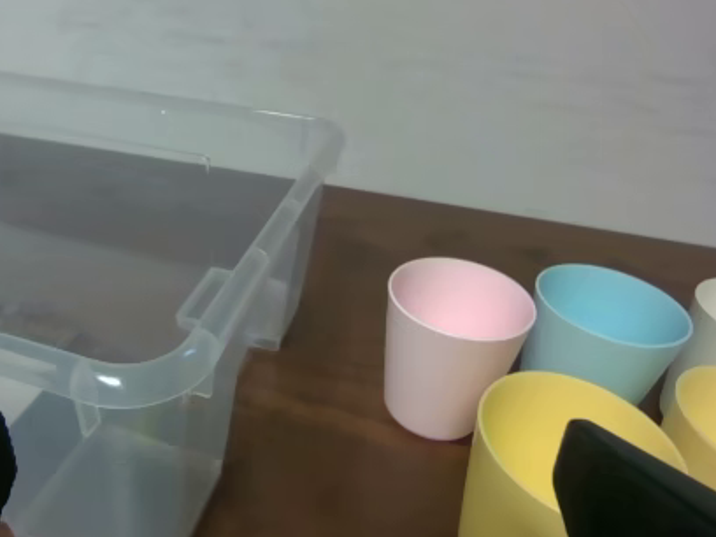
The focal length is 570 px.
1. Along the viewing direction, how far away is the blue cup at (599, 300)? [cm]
33.5 cm
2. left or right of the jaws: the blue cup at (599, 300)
right
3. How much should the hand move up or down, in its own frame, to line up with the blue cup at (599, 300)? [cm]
9.3 cm down
